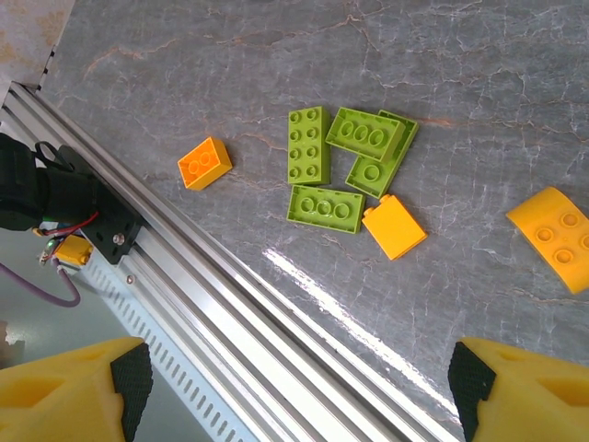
(1) Counting pixel rows from the top of the image, which of the green brick at pixel [322, 207] or the lime green lego at pixel [371, 135] has the higher row index?
Solution: the green brick
(2) Suppose the image is rotated 180 degrees. Which of the green brick at pixel [322, 207] or the lime green lego at pixel [371, 135] would end up nearer the top edge?
Solution: the green brick
